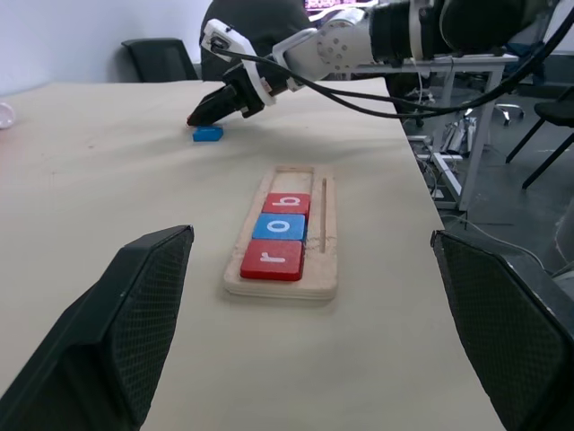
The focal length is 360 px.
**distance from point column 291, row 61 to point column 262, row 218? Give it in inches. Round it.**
It's about 9 inches.

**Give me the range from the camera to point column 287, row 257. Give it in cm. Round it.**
The camera is 19 centimeters from point column 287, row 257.

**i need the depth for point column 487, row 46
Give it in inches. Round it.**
I'd estimate 12 inches.

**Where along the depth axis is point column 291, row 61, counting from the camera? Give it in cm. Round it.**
Around 38 centimeters.

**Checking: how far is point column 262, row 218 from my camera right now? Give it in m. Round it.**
That's 0.23 meters.

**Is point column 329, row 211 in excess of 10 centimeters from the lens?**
yep

